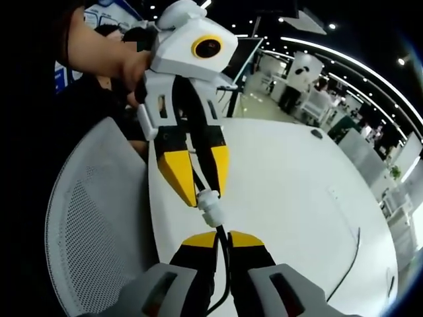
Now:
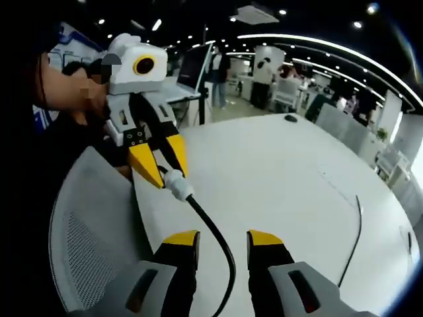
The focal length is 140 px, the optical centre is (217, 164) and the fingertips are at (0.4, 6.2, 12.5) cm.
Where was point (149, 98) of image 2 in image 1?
[197, 87]
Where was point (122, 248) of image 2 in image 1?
[124, 234]
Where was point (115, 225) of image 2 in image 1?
[121, 208]
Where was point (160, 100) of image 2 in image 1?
[211, 94]
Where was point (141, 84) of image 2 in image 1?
[194, 68]
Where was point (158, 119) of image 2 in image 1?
[205, 121]
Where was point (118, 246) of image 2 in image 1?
[121, 230]
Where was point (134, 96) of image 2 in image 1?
[180, 80]
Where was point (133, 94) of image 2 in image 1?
[180, 78]
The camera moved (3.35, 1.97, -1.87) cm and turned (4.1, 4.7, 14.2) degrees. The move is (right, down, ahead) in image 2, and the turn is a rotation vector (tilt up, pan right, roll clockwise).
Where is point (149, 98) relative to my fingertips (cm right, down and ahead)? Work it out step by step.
Match in image 1: (197, 87)
Lens distortion: too large to triangulate
Depth ≈ 15.5 cm
Right of the camera ≈ -9.1 cm
Down from the camera ≈ -8.8 cm
Offset = (right, down, depth) − fingertips = (-9.1, -8.8, 15.5) − (0.4, 6.2, 12.5) = (-9.5, -15.0, 3.0) cm
Would the fingertips close on that exact spot? no
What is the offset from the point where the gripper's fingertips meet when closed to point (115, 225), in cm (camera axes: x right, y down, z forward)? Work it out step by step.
Match in image 1: (121, 208)
Lens distortion: too large to triangulate
Depth ≈ 21.0 cm
Right of the camera ≈ -20.9 cm
Down from the camera ≈ 12.6 cm
Offset = (right, down, depth) − fingertips = (-20.9, 12.6, 21.0) − (0.4, 6.2, 12.5) = (-21.3, 6.4, 8.5) cm
Would the fingertips close on that exact spot? no
